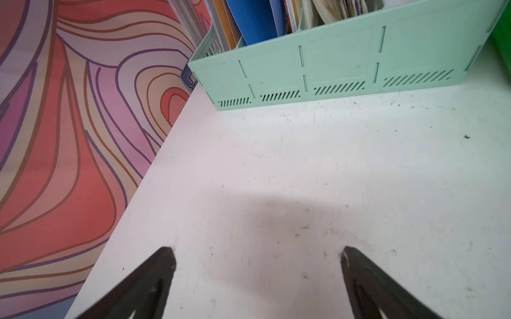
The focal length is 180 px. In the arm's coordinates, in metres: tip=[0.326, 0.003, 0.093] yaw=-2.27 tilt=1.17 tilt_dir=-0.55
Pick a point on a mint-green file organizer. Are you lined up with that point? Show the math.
Mint-green file organizer: pixel (412, 45)
Spot straight below the gripper: (286, 277)
Offset right in the image ~ 0.158 m
Offset up in the image ~ 0.172 m
Image right, in the arm's axes = (cos(yaw), sin(yaw)) = (cos(-2.27), sin(-2.27)) = (-0.644, -0.765)
Image up, in the arm's axes = (-sin(yaw), cos(yaw)) = (0.765, -0.644)
Move = offset right * image right + offset up * image up = 0.158 * (-0.644, -0.765) + 0.172 * (0.765, -0.644) = (0.030, -0.232) m
Goal = tip + move = (0.326, 0.003) + (0.030, -0.232) = (0.356, -0.229) m
Length of the move = sqrt(0.030**2 + (-0.232)**2) = 0.234 m
Lined up (within 0.02 m)? 0.234 >= 0.02, so no
